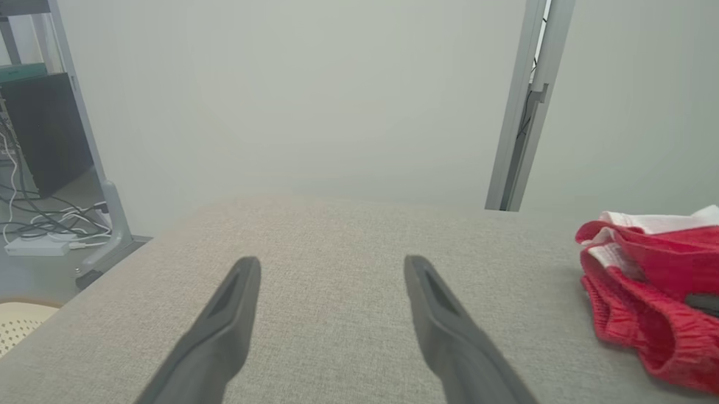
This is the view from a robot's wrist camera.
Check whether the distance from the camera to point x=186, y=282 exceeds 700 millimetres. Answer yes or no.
No.
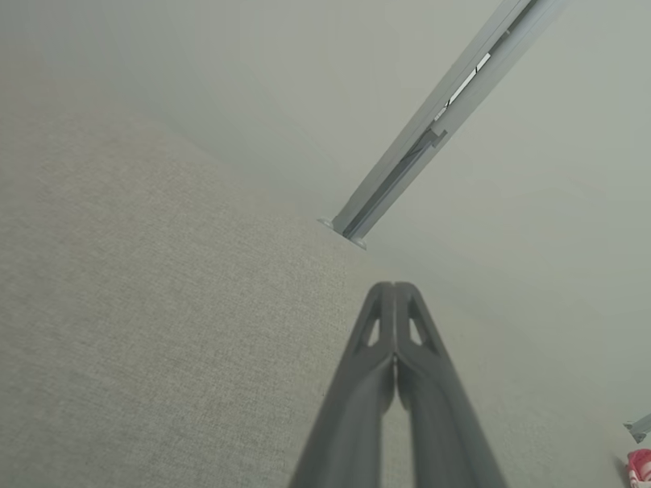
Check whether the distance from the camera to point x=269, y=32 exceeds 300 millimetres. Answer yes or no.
Yes.
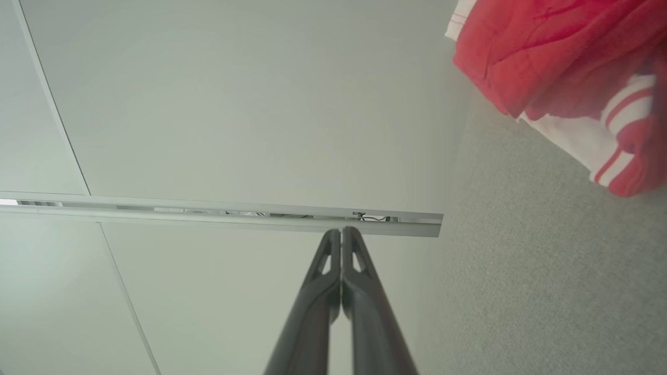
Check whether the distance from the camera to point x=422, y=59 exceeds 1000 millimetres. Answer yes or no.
No.
